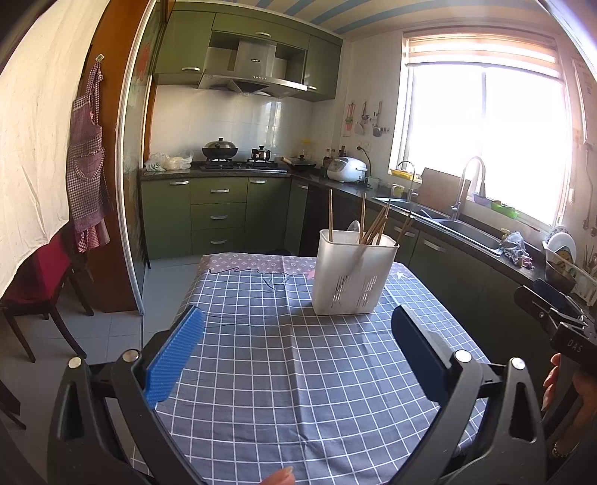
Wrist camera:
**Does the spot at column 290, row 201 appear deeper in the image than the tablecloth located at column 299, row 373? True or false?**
True.

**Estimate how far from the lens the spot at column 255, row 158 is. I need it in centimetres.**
198.1 cm.

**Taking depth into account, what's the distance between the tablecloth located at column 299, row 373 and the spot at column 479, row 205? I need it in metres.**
1.443 m.

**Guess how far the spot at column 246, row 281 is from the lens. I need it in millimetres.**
506 mm.

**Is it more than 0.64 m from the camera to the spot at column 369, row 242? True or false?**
False.

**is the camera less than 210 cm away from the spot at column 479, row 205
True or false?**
True.

